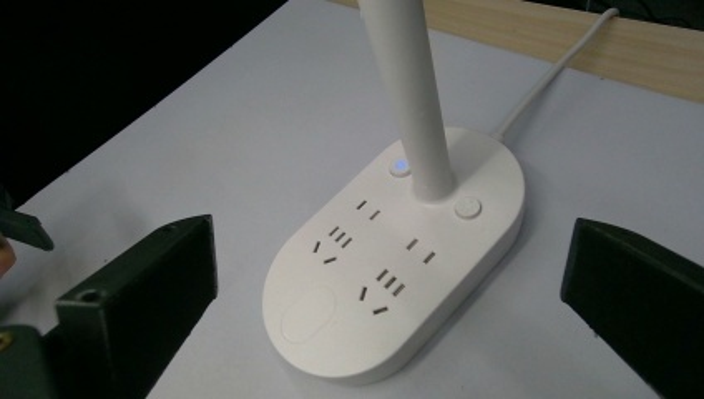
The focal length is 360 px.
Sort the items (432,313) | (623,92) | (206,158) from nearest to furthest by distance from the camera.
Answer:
1. (432,313)
2. (623,92)
3. (206,158)

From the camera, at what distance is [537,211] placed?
0.221 metres

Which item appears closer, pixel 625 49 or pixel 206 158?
pixel 625 49

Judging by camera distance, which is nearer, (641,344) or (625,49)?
(641,344)

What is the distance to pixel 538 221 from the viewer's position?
0.217m

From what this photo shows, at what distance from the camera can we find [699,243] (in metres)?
0.184

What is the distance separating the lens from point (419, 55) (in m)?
0.140

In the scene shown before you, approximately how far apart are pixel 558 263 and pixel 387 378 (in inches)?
4.50

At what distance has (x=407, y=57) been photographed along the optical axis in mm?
139

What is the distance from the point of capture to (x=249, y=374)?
22.3 cm

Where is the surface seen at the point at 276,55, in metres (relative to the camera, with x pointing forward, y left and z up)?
(0.425, 0.089, 0.169)

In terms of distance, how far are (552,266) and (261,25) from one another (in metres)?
0.455

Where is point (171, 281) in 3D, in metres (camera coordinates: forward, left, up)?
(0.074, 0.037, -0.017)

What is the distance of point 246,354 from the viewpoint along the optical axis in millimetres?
231

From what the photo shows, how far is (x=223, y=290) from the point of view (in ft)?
0.865

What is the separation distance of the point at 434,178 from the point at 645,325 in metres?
0.132

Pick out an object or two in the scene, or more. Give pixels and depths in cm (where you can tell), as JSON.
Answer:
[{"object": "blue-lit button", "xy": [400, 167]}, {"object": "stem", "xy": [410, 92], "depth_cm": 15.1}]

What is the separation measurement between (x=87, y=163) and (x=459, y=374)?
46.5 centimetres
